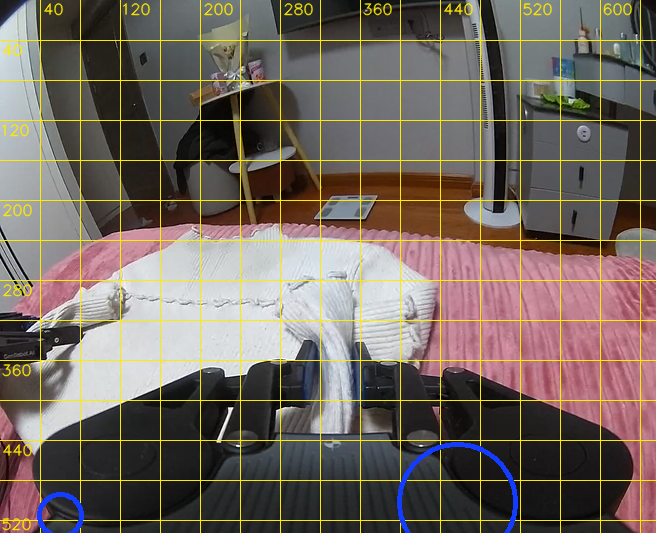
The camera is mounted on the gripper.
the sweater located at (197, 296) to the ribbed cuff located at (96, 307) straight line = 10.6 cm.
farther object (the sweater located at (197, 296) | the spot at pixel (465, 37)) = The spot at pixel (465, 37).
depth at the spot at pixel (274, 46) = 135.6 cm.
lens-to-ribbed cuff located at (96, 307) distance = 21.5 cm.
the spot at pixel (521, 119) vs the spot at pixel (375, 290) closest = The spot at pixel (375, 290).
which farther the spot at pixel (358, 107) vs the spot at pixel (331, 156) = The spot at pixel (331, 156).
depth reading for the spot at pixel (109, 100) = 185.8 cm.
